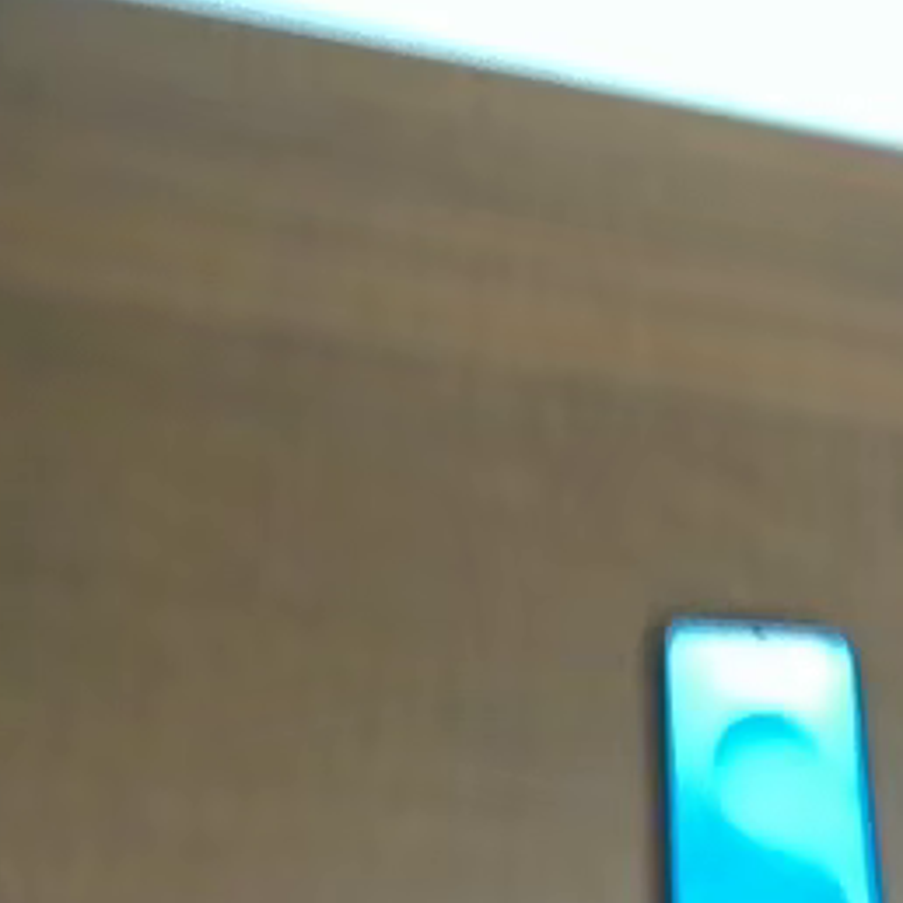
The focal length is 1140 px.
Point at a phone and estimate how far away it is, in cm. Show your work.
Location: (771, 820)
Edge pixels: (668, 822), (871, 816)
Apparent span = sqrt((871 - 668)^2 + (822 - 816)^2) = 203 px
Actual span ≈ 7.5 cm
Depth = focal length * actual span / apparent span = 1140 * 7.5 / 203 = 42.1 cm
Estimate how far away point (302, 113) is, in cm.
49.5
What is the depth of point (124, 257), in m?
0.455
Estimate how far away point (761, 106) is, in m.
0.534
